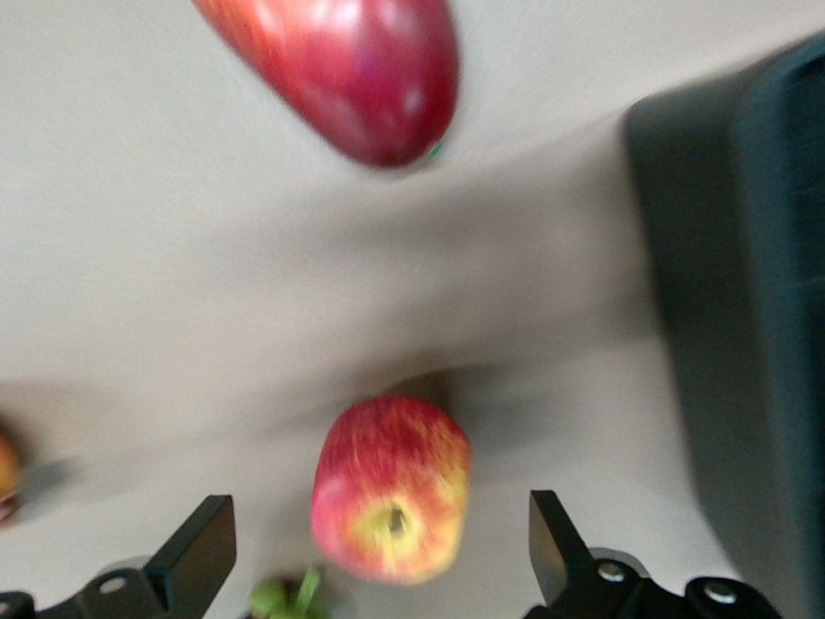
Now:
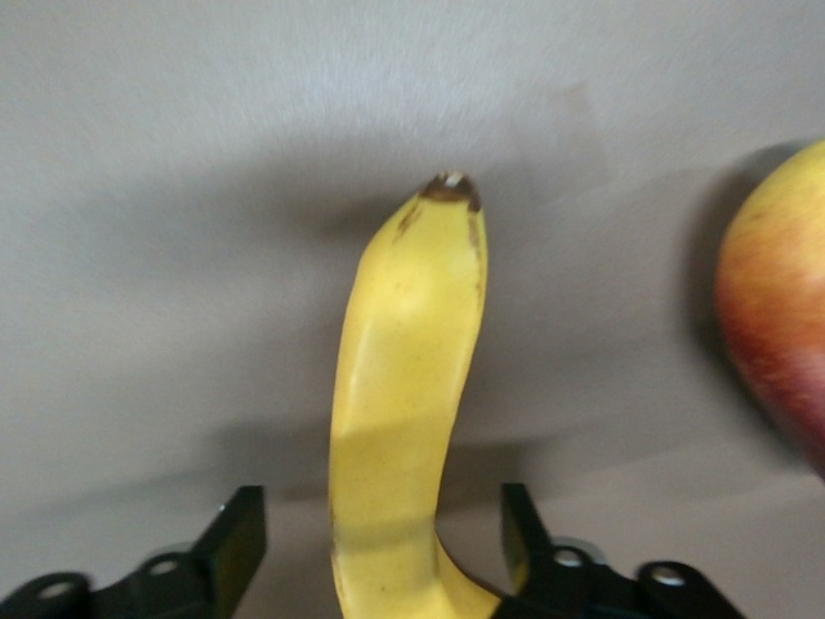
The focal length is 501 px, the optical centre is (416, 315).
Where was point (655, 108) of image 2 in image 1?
out of view
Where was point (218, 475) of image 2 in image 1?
out of view
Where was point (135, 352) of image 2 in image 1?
out of view
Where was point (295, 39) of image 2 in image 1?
out of view
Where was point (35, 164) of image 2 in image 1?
out of view
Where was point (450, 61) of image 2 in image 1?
out of view
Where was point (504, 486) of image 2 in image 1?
on the gripper
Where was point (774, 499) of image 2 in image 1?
[369, 204]
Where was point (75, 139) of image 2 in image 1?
out of view
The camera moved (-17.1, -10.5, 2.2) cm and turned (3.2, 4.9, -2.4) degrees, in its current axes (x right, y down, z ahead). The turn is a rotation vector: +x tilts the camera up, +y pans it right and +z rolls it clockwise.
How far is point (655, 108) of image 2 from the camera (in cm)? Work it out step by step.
Same point in image 1: out of view, so can't triangulate
Depth by eye ≈ 14.1 cm
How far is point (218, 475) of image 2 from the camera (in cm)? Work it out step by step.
Same point in image 1: out of view, so can't triangulate
Depth by eye ≈ 16.8 cm
